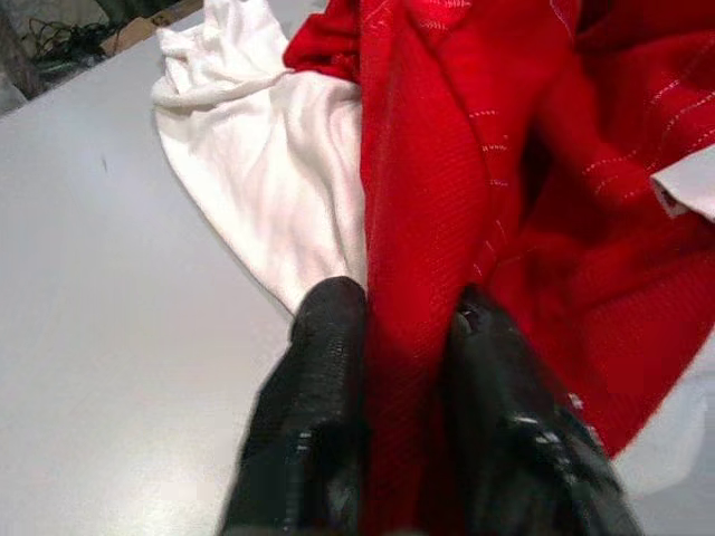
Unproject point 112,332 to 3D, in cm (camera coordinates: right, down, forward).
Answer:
(-12.2, 3.1, 22.0)

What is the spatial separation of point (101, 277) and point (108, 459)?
11.2cm

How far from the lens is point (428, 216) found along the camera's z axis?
8.1cm

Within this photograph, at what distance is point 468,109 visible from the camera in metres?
0.090

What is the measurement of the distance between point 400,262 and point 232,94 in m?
0.262

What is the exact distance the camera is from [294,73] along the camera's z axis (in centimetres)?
28.4

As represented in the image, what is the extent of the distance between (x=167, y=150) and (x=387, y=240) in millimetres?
284

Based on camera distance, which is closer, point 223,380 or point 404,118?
point 404,118

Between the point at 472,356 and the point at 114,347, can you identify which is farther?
the point at 114,347

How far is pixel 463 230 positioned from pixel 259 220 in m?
0.165

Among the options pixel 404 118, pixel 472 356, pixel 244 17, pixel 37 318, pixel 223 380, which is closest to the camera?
pixel 472 356

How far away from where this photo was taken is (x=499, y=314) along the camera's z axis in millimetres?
72

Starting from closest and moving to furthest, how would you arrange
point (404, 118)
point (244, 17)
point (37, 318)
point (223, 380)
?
point (404, 118)
point (223, 380)
point (37, 318)
point (244, 17)

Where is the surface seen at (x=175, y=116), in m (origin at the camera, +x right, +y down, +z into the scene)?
(-0.139, -0.115, 0.337)

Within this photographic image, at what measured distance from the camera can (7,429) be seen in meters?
0.199

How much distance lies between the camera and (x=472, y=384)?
2.57 inches

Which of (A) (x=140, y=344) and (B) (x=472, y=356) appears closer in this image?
(B) (x=472, y=356)

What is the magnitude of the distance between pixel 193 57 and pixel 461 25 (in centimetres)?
34.7

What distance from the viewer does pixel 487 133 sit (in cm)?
9.2

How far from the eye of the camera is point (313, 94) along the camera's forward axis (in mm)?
251

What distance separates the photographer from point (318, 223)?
8.09 inches

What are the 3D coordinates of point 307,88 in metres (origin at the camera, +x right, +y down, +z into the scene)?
(-0.030, -0.103, 0.256)

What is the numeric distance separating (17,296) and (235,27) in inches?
10.53
